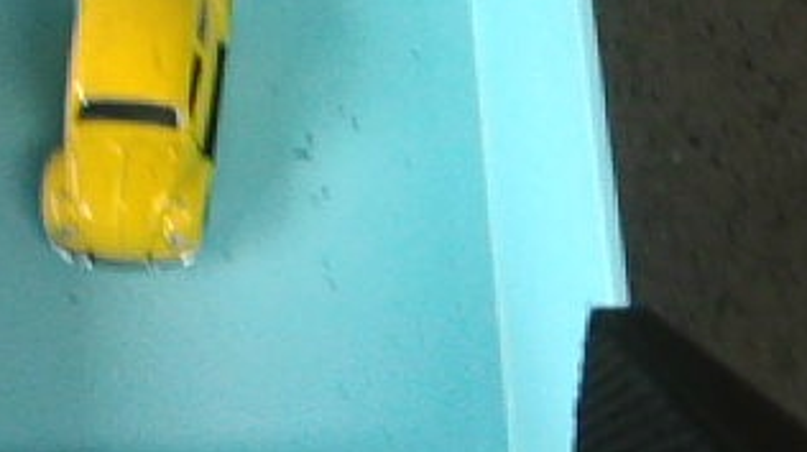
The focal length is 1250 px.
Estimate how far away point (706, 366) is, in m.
0.10
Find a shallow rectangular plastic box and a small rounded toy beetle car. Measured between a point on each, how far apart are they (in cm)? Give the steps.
Shallow rectangular plastic box: at (529, 14), depth ≈ 33.8 cm
Small rounded toy beetle car: at (141, 95), depth ≈ 34.3 cm
Difference across the image ≈ 10.8 cm
Depth difference = 34.3 − 33.8 = 0.5 cm
Distance = √(difference across the image² + depth difference²) = √(10.8² + 0.5²) = 10.8 cm
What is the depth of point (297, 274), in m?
0.37
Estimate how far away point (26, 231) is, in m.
0.38
